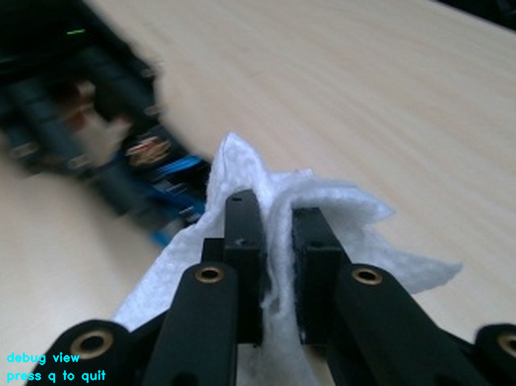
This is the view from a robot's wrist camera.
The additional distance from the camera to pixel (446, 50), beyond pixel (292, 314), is 28.5 centimeters.
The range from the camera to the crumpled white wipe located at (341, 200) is 9.6 centimeters.
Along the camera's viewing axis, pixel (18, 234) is 20.4 centimeters out.
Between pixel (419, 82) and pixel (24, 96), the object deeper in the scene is pixel (419, 82).
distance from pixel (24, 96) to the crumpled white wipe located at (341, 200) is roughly 16.0 centimeters
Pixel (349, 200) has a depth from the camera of 9.6 centimeters.
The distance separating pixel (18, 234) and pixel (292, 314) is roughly 19.8 centimeters.
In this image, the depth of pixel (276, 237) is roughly 8.9 centimeters.
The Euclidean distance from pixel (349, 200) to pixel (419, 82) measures 27.7 centimeters.
